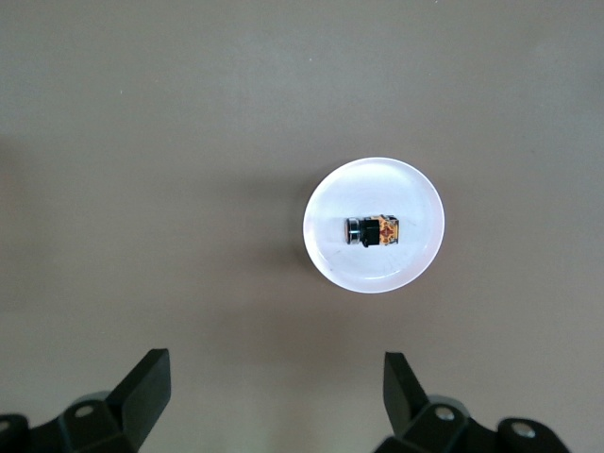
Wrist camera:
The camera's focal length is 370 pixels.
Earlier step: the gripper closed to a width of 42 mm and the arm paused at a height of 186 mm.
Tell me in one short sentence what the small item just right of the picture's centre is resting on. It is resting on a round white plate.
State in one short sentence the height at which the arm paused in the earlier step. The arm paused at a height of 186 mm.
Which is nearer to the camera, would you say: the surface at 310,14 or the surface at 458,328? the surface at 310,14
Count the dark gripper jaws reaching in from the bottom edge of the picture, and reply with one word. Two
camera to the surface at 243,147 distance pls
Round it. about 19 inches
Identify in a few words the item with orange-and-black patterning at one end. a small, roughly cylindrical object
